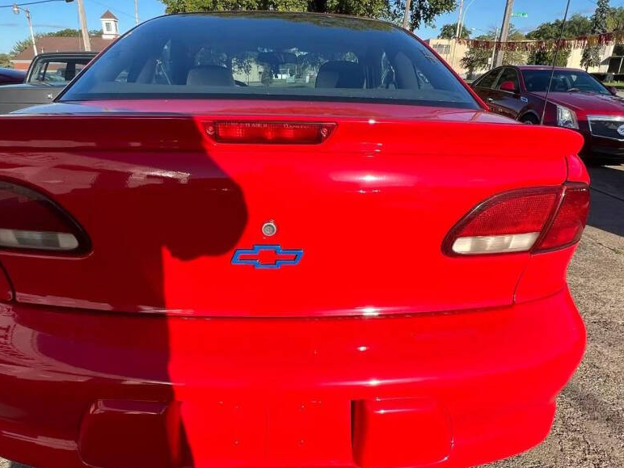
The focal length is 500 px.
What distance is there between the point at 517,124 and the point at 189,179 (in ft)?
2.83

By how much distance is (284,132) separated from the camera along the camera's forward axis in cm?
115

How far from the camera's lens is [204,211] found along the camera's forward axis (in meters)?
1.11

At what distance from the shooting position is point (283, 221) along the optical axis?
1.12 meters

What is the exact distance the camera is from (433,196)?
1.17m

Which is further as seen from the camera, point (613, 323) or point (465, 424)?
point (613, 323)

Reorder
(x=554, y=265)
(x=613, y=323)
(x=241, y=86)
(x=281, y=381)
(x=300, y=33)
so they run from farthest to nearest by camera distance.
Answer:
(x=613, y=323) > (x=300, y=33) > (x=241, y=86) > (x=554, y=265) > (x=281, y=381)

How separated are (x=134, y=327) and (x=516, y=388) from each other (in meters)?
0.97

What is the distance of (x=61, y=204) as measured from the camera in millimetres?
1128

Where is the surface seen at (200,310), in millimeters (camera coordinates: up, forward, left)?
(-186, 1172, 268)

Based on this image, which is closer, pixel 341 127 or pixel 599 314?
pixel 341 127

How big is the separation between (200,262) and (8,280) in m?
0.50

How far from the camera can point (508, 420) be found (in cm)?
132

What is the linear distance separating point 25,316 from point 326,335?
748mm

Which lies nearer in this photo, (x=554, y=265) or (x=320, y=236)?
(x=320, y=236)

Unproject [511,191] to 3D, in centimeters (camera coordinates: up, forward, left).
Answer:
(10, 122, -48)

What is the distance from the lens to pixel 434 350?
3.96 feet

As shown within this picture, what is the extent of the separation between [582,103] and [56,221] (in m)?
8.01

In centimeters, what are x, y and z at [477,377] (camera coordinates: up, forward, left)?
(-35, 121, -41)

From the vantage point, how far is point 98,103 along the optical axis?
156cm

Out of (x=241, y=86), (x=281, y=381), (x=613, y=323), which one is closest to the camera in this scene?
(x=281, y=381)

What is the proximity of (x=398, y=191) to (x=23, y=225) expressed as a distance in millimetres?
876

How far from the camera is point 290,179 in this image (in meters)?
1.11
